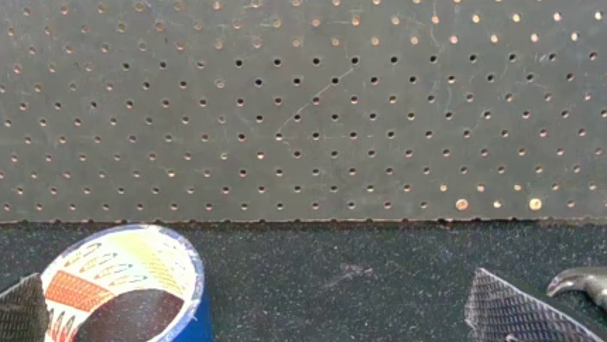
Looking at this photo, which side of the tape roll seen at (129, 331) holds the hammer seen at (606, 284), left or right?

right

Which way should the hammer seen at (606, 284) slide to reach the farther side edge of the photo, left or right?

left

